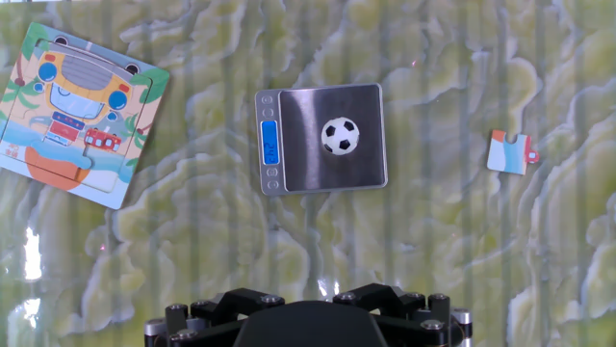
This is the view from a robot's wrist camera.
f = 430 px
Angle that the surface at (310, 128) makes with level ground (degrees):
1
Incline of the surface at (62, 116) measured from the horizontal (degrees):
0
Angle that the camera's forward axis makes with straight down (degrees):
1
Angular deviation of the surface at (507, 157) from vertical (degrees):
90
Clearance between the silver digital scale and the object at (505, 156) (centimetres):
10.8
